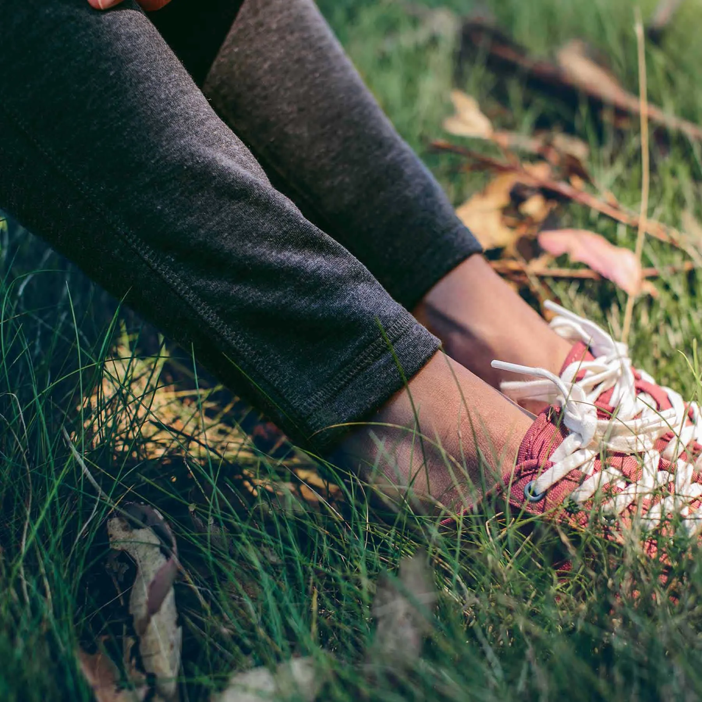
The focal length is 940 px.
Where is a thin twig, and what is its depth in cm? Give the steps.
Position in the image: (644, 171)
Edge pixels: (624, 342), (638, 7)
Size in the image = √((638 − 624)² + (342 − 7)²) = 335 px
Actual size ≈ 29.9 cm
Depth = focal length × actual size / size in the image = 940 × 29.9 / 335 = 83.9 cm
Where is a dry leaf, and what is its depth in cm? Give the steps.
Position in the image: (403, 614)
Edge pixels: (390, 663), (420, 552)
Size in the image = √((420 − 390)² + (663 − 552)²) = 115 px
Actual size ≈ 6.1 cm
Depth = focal length × actual size / size in the image = 940 × 6.1 / 115 = 49.9 cm
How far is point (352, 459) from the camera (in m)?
0.58
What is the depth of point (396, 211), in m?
0.67
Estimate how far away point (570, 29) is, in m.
1.09
